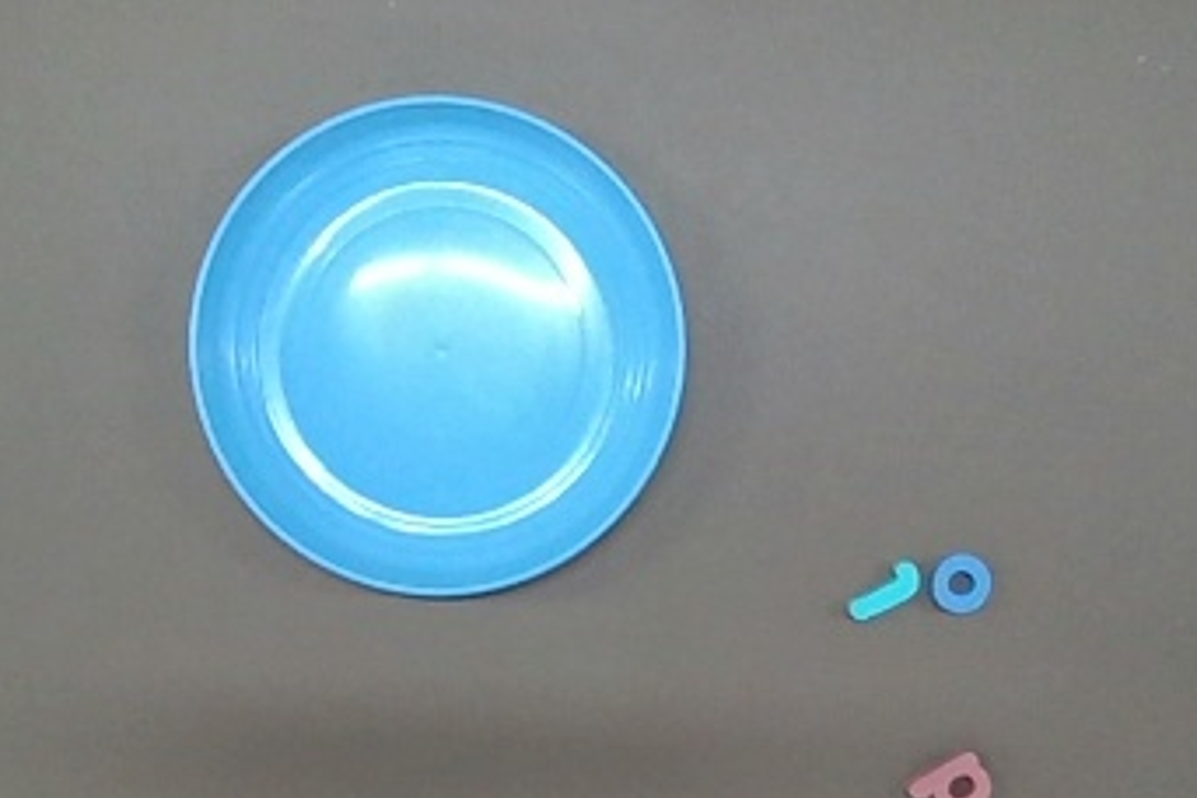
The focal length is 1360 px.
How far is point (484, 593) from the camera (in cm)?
56.3
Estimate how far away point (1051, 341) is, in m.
0.563
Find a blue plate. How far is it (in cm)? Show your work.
Location: (442, 323)
Edges: (190, 346), (684, 346)
Span in the image = 684 - 190 = 494 px
Actual span ≈ 19.8 cm
Distance = focal length × actual span / span in the image = 1360 × 19.8 / 494 = 54.5 cm
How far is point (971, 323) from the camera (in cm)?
56.2
